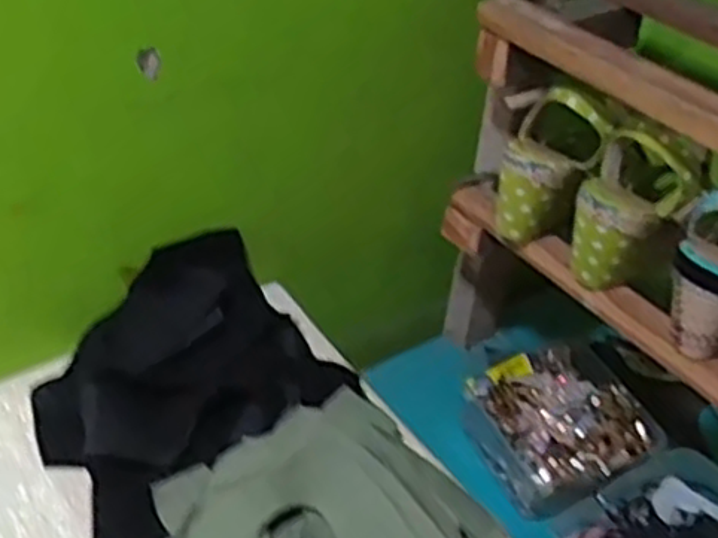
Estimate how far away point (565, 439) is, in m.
0.87
